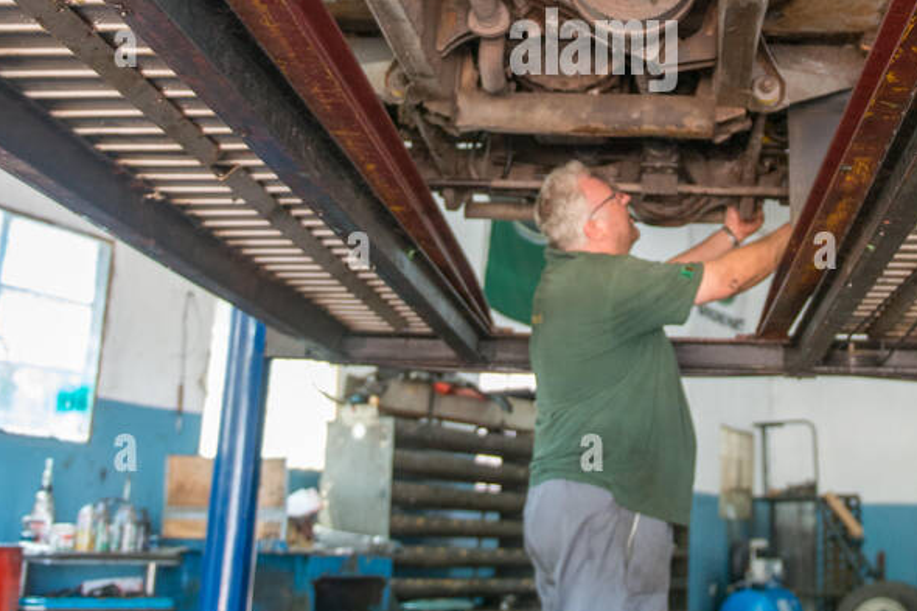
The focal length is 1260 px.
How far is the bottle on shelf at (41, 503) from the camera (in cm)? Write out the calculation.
Edge pixels: (48, 456), (36, 544)
Real span: about 39.0 cm
Span in the image = sqrt((48 - 36)^2 + (544 - 456)^2) = 89 px
Distance from the camera = focal length * real span / span in the image = 1260 * 39.0 / 89 = 552.1 cm
